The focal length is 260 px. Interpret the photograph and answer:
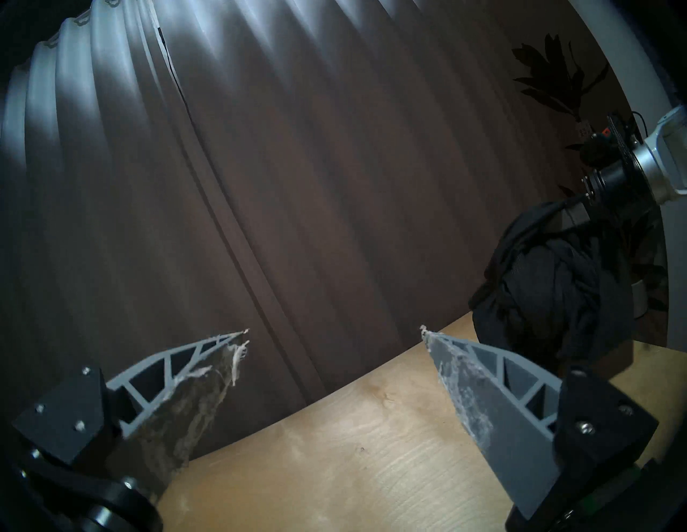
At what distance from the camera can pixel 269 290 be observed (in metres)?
0.989

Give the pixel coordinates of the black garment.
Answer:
[539,289]

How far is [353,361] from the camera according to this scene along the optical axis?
108.3 centimetres

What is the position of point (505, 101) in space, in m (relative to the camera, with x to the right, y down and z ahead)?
(0.882, -0.869, 1.216)

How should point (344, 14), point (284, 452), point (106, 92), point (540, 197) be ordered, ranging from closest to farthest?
1. point (284, 452)
2. point (106, 92)
3. point (344, 14)
4. point (540, 197)

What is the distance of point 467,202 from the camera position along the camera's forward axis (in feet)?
3.882

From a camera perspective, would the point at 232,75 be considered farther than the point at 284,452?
Yes

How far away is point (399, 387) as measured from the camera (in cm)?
48.5

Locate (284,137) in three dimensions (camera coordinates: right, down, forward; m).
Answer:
(-0.223, -0.513, 1.017)

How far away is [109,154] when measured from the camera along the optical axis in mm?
852

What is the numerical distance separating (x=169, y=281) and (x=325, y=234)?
61.7 centimetres

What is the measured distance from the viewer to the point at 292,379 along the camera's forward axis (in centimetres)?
100.7

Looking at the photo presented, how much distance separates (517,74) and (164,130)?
1835mm

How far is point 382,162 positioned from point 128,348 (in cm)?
125.8

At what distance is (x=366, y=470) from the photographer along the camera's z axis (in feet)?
1.114

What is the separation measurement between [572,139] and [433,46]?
3.218 ft

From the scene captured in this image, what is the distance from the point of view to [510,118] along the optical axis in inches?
48.08

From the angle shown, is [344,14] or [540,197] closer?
[344,14]
